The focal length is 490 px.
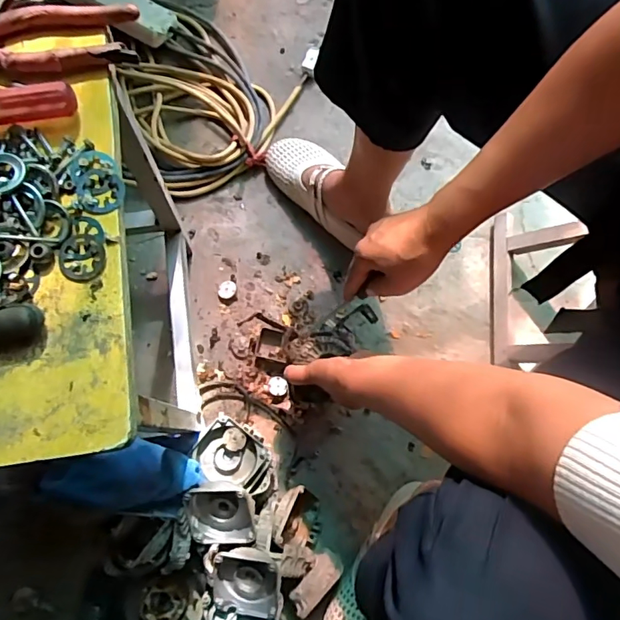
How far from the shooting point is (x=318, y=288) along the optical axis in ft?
2.578

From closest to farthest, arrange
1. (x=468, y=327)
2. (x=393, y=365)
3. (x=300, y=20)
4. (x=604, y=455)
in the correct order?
(x=604, y=455), (x=393, y=365), (x=468, y=327), (x=300, y=20)

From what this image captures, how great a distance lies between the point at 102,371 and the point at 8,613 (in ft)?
1.802

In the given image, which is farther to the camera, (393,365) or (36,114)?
(393,365)

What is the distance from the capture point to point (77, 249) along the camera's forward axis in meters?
0.341

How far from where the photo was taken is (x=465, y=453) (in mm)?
348

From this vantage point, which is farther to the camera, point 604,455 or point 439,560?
point 439,560

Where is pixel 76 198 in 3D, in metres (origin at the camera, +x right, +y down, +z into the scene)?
(-0.165, -0.079, 0.347)

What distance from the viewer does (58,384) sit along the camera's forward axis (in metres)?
0.319

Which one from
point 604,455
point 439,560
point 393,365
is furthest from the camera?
point 393,365

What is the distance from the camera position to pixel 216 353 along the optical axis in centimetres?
76.2

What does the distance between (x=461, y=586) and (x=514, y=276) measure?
2.010ft

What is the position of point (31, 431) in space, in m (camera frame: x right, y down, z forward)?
(-0.175, 0.077, 0.310)

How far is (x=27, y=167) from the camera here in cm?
33.9

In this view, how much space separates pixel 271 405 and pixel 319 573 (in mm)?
235

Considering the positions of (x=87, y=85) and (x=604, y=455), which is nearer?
(x=604, y=455)

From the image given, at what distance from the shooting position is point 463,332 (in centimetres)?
78.6

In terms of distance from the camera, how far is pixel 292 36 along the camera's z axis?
0.897 meters

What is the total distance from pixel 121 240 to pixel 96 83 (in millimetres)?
127

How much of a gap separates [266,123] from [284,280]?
29.5 centimetres

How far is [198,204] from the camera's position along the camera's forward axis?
2.708 feet

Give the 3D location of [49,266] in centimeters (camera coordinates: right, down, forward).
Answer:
(-17.9, -3.0, 33.8)

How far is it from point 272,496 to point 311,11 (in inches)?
33.30
